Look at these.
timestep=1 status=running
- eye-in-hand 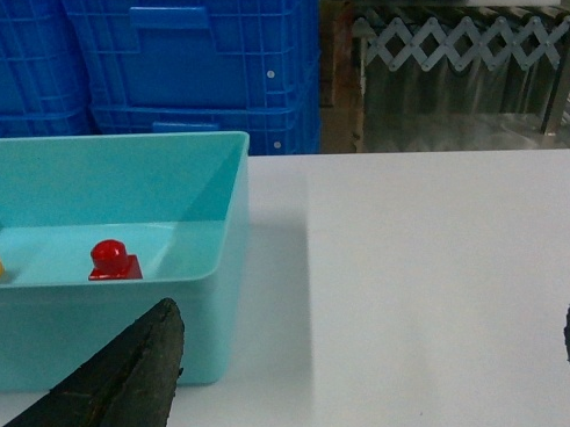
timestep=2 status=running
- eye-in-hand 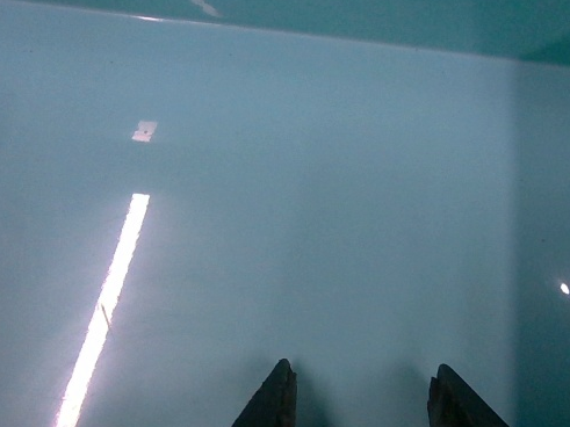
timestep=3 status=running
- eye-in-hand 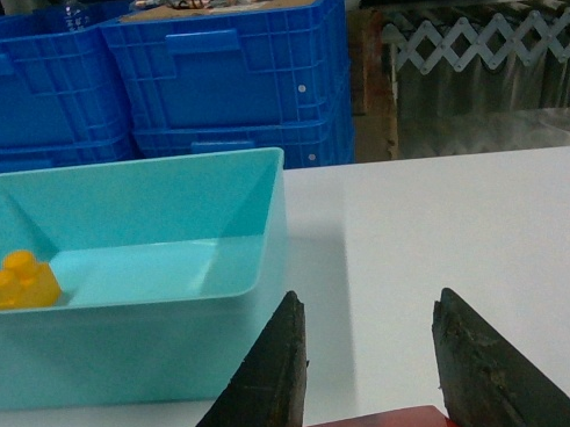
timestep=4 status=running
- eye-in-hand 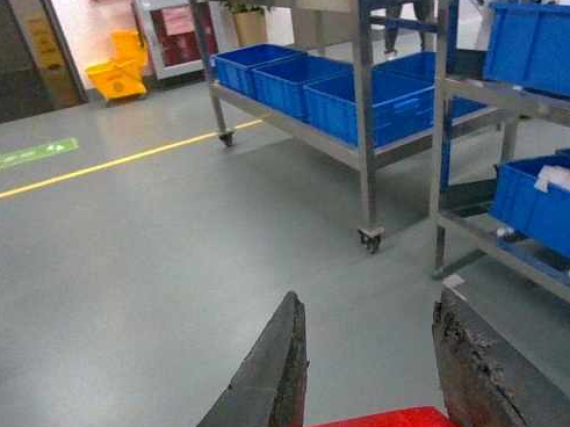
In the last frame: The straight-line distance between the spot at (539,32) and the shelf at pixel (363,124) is 59 cm.
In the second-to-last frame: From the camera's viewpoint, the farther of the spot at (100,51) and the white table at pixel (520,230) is the spot at (100,51).
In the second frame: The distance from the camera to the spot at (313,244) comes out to 11 cm.
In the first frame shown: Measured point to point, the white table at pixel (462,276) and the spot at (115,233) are 35 cm apart.
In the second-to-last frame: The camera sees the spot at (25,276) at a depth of 42 cm.
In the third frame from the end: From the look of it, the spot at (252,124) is 12 cm from the camera.
